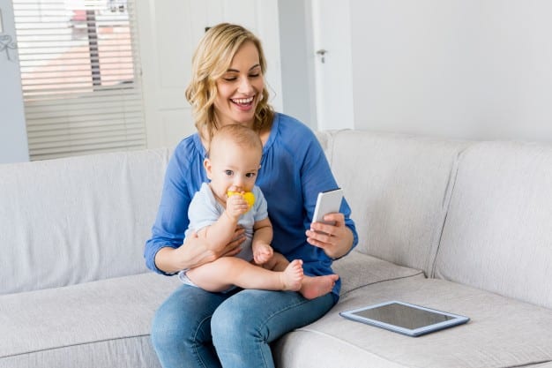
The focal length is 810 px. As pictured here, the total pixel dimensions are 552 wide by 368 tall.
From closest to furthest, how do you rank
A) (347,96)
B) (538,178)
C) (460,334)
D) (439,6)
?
(460,334)
(538,178)
(439,6)
(347,96)

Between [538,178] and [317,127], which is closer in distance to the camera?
[538,178]

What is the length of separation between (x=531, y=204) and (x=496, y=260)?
0.18 meters

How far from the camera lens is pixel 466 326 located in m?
1.81

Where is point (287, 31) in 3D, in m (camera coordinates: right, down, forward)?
(0.07, -0.99, 5.27)

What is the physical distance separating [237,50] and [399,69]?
3.88ft

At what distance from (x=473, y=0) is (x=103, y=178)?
1343mm

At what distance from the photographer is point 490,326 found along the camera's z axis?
71.2 inches

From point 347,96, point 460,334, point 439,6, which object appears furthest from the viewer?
point 347,96

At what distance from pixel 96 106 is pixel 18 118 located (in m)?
0.70

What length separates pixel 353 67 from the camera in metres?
3.39

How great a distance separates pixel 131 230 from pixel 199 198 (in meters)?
0.66

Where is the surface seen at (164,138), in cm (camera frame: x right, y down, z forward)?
(-72, -29, 524)

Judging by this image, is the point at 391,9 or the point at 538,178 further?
the point at 391,9

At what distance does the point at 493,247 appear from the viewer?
2.16 m

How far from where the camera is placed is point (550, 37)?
7.86ft

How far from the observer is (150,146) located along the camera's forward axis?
5.25m

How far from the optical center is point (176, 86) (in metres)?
5.19

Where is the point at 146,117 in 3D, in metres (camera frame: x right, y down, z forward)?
(-0.83, -0.42, 5.20)

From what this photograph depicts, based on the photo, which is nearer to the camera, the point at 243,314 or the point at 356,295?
the point at 243,314

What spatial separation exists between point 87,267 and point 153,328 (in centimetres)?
72

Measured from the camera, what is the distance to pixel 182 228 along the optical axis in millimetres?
2150

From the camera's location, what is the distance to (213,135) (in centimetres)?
215
